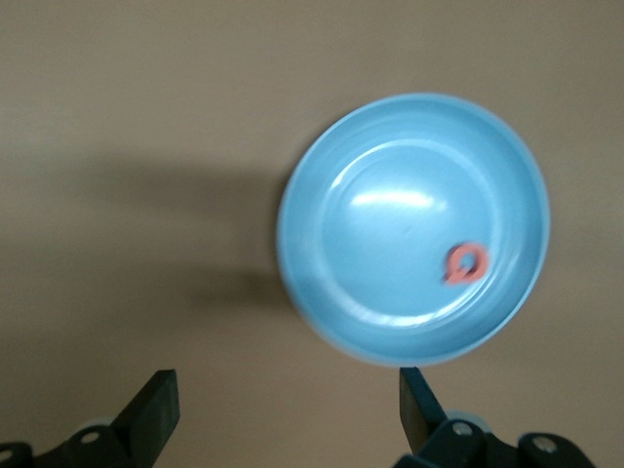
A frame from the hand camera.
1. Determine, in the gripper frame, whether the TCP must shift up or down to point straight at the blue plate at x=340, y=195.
up
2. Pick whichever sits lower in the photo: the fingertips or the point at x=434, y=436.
the point at x=434, y=436
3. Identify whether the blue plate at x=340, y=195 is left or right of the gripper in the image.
right
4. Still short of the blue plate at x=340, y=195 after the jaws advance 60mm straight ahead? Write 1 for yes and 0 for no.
1
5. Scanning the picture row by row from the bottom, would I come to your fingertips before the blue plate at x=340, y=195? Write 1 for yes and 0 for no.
1
